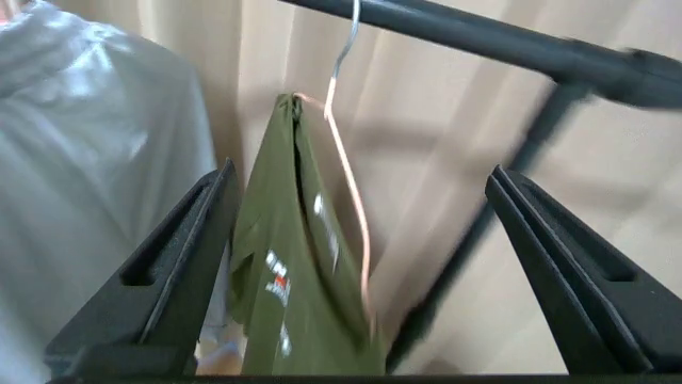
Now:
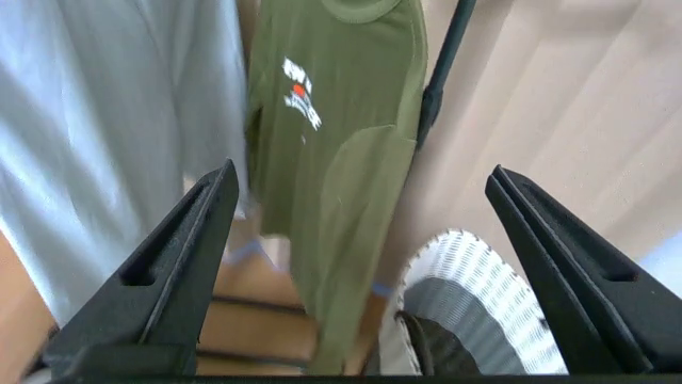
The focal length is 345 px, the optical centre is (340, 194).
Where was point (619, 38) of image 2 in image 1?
[633, 204]
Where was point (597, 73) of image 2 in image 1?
[608, 231]
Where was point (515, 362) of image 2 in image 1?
out of view
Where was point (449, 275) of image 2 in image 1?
out of view
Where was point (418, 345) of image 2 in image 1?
out of view
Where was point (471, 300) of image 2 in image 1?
out of view
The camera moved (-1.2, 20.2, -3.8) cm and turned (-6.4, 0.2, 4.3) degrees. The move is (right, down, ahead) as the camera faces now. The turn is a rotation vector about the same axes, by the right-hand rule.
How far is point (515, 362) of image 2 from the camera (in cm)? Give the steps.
Same point in image 1: out of view, so can't triangulate
Depth by eye ≈ 73.9 cm
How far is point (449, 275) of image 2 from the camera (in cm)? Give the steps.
Same point in image 1: out of view, so can't triangulate
Depth by eye ≈ 86.3 cm
